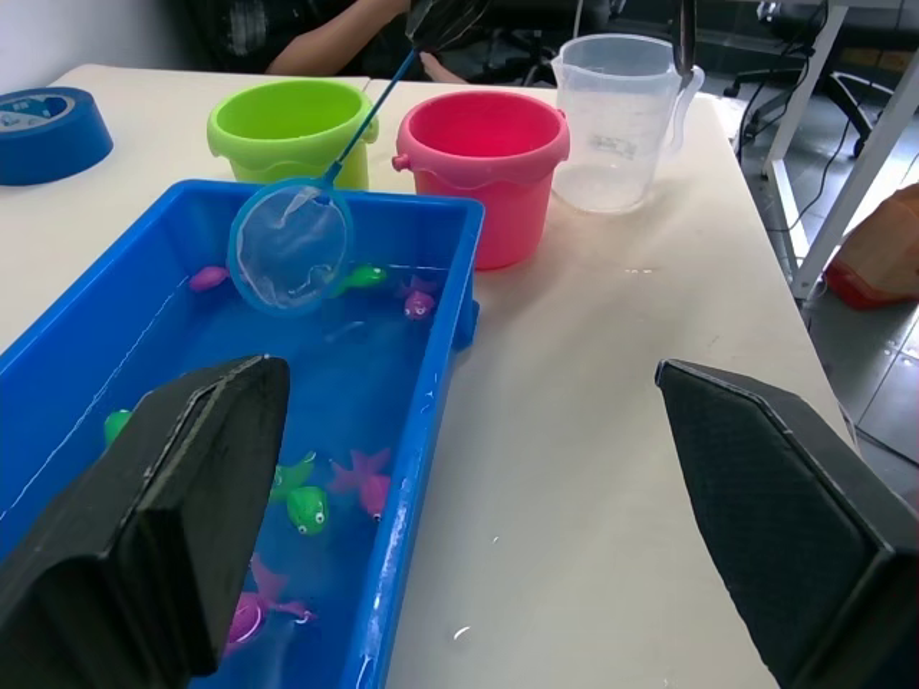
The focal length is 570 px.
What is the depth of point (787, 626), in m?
0.067
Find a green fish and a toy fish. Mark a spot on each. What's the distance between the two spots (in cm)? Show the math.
Green fish: at (308, 501), depth: about 25.8 cm
Toy fish: at (365, 480), depth: about 27.9 cm
Gap across the image: about 2.3 cm
Depth gap = 27.9 - 25.8 = 2.1 cm
Distance = sqrt(gap across the image^2 + depth gap^2) = sqrt(2.3^2 + 2.1^2) = 3.1 cm
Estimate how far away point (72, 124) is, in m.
0.539
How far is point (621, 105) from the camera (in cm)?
42.5
